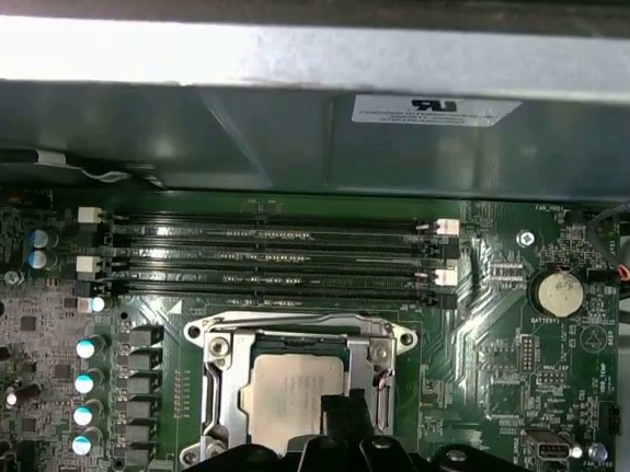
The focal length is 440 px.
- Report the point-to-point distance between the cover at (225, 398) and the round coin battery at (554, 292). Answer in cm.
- Approximately 15.0 cm.
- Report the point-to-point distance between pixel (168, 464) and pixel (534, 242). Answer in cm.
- Approximately 19.1 cm.
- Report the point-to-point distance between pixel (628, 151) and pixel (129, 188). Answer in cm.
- Approximately 18.3 cm.
